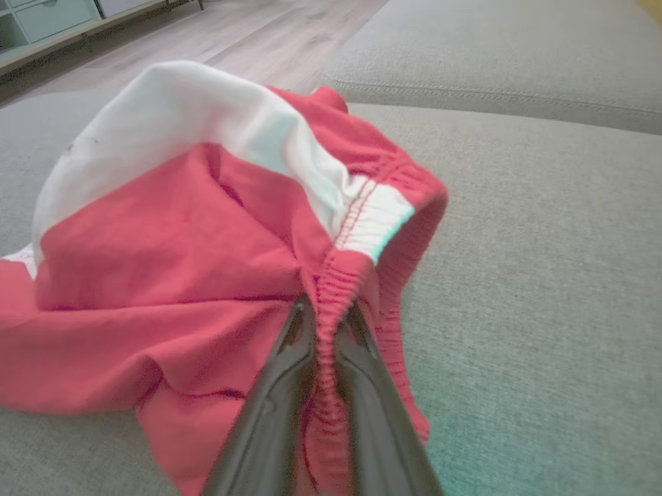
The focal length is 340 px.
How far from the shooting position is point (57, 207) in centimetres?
11.5

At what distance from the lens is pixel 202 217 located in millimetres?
110

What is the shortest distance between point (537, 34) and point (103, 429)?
2.184ft

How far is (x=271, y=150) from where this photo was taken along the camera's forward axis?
107mm

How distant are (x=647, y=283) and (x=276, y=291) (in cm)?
18.4

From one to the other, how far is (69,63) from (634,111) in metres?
2.562

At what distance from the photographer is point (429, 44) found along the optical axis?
519 mm

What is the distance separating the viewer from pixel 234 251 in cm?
10.3

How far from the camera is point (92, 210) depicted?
11.7cm

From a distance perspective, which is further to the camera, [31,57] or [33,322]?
[31,57]

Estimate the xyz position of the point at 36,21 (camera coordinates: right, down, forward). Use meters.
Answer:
(-1.418, -1.099, 1.593)

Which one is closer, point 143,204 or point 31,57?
point 143,204

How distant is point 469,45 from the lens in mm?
505

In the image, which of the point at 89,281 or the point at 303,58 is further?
the point at 303,58

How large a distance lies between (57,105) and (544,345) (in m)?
0.562

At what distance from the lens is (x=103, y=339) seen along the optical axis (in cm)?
11.2

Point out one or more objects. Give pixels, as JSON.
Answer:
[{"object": "gathered red band", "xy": [330, 302]}]

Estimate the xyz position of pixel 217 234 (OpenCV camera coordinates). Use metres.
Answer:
(-0.036, -0.004, 0.106)
